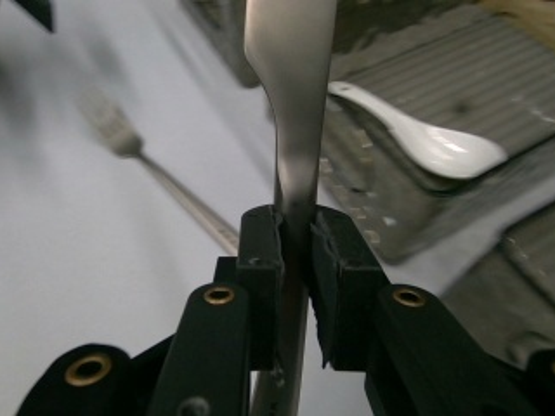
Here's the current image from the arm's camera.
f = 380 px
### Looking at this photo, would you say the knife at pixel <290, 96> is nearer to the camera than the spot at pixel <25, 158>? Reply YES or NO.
YES

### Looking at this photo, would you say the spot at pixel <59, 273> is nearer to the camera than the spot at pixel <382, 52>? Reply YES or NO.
YES

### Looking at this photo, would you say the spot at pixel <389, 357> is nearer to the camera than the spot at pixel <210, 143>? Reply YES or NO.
YES

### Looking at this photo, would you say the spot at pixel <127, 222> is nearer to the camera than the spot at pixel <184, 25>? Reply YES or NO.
YES

